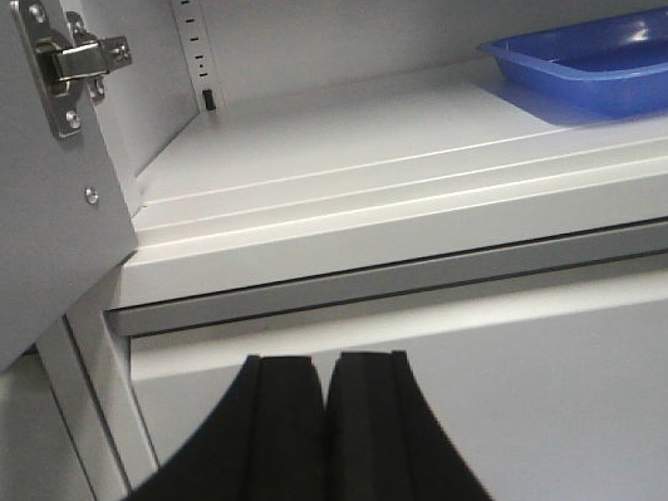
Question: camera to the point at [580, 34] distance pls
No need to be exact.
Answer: 0.58 m.

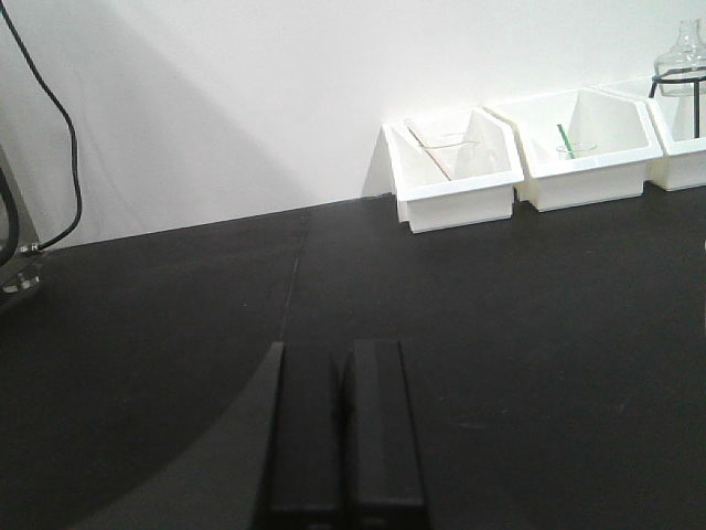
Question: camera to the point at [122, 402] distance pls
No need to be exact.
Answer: 0.46 m.

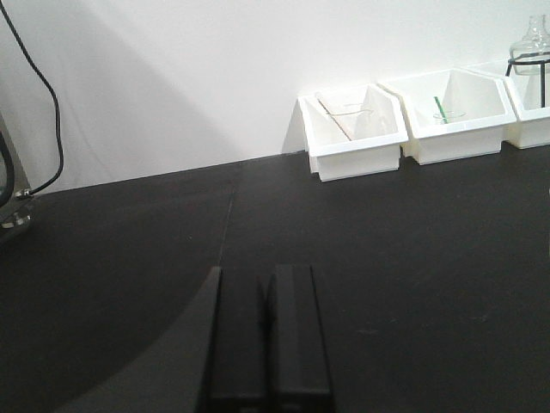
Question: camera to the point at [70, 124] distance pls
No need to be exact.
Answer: 0.88 m.

